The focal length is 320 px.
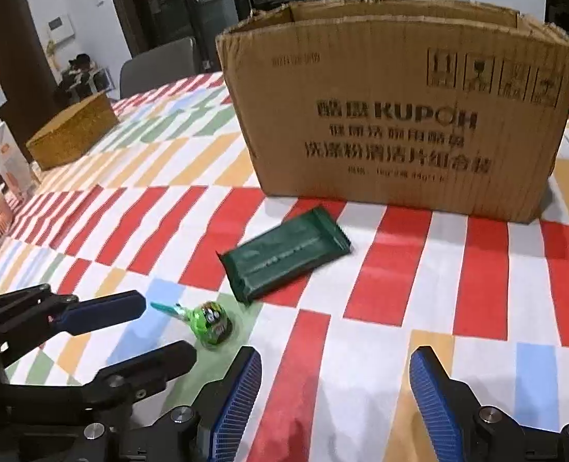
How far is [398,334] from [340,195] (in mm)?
124

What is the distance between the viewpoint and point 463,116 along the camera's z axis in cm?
16.1

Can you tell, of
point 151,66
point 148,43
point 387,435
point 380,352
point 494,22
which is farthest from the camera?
point 148,43

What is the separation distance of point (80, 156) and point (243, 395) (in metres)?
0.686

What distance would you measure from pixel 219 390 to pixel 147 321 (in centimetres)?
16.1

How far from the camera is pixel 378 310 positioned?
0.184 metres

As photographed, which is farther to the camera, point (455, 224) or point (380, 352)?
point (455, 224)

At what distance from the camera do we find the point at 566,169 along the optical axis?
0.230 metres

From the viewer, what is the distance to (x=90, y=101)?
574 millimetres

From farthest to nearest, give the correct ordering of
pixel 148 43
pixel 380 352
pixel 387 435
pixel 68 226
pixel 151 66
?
pixel 148 43, pixel 151 66, pixel 68 226, pixel 380 352, pixel 387 435

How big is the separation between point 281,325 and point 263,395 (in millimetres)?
46

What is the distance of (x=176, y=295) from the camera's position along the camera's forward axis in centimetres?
23.4

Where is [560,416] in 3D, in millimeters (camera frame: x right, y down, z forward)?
(148, 99, 102)

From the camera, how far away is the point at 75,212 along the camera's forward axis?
396mm

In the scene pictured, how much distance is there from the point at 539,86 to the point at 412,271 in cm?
14.6

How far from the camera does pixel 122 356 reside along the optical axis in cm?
20.7

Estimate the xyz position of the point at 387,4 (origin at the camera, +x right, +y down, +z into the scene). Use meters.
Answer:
(0.085, -0.217, 0.234)

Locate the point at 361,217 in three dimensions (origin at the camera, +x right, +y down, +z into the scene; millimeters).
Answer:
(59, -11, 243)

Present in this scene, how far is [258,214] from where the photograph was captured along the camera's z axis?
27.5 centimetres

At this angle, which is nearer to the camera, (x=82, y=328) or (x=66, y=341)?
(x=82, y=328)

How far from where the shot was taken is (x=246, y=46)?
0.181 m

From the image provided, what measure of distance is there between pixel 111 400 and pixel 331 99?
0.653ft
